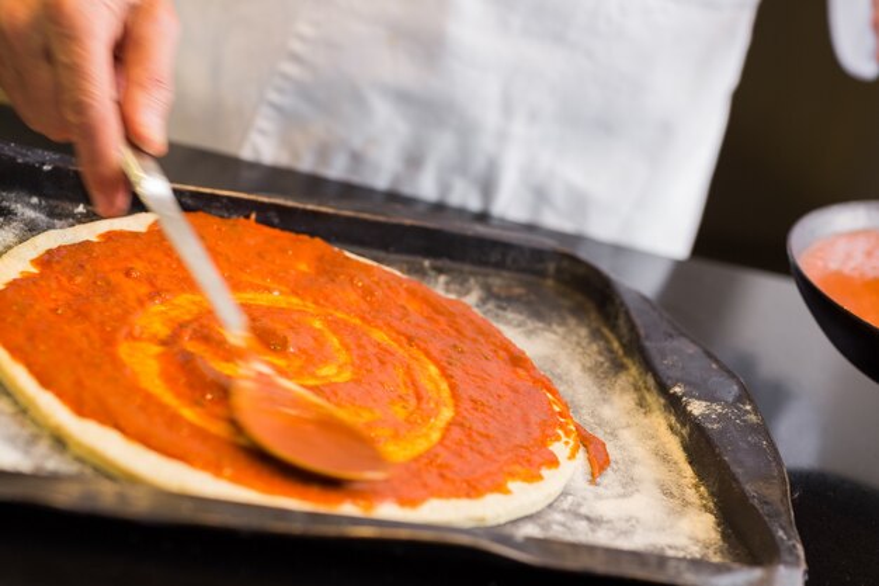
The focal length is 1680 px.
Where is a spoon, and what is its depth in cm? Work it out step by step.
Position in the image: (256, 378)
Endpoints: (124, 148), (343, 479)
Span in the image = √((343 - 124)² + (479 - 148)²) = 397 px
True span ≈ 19.2 cm
Distance from the camera = focal length · true span / span in the image = 1680 · 19.2 / 397 = 81.2 cm
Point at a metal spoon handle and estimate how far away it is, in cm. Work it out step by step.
Position in the image: (183, 238)
Endpoints: (125, 145), (245, 339)
Span in the image = √((245 - 125)² + (339 - 145)²) = 228 px
True span ≈ 11.3 cm
Distance from the camera = focal length · true span / span in the image = 1680 · 11.3 / 228 = 83.3 cm
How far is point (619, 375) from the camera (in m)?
0.977
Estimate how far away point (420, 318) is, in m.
0.960
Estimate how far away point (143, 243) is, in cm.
94.1
